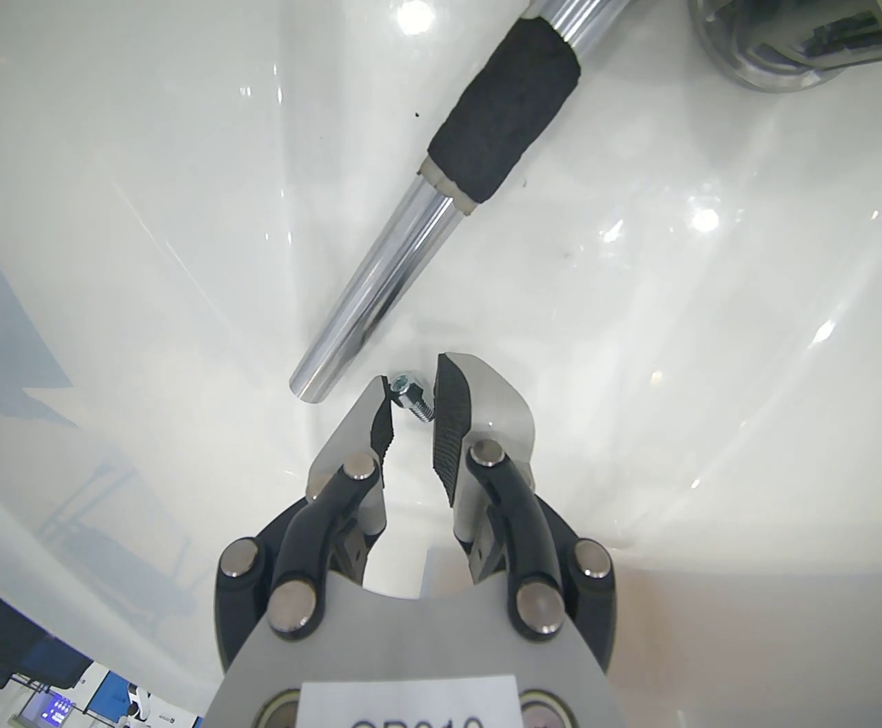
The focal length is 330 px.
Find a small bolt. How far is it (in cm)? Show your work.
Location: (408, 390)
Edge pixels: (401, 374), (418, 419)
Span in pixels = √((418 - 401)² + (419 - 374)²) = 48 px
Physical span ≈ 2.0 cm
Distance = focal length · physical span / span in pixels = 330 · 2.0 / 48 = 13.8 cm
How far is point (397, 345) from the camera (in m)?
0.13
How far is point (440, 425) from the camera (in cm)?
11.0
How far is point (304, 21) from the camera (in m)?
0.08
